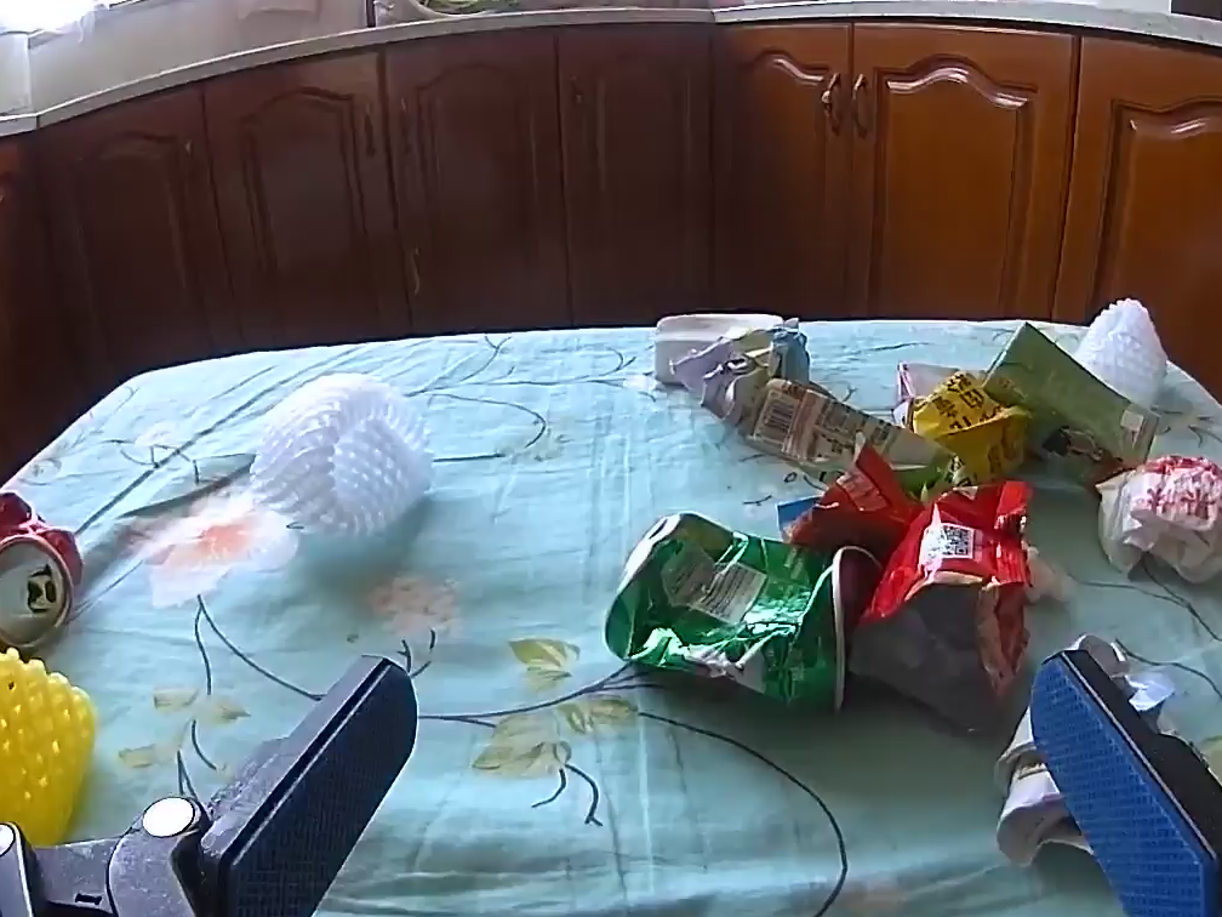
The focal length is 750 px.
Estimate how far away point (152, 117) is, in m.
0.97
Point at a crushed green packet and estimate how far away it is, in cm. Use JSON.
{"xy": [709, 602], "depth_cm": 23.7}
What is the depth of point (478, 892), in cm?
16.6
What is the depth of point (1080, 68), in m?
0.81
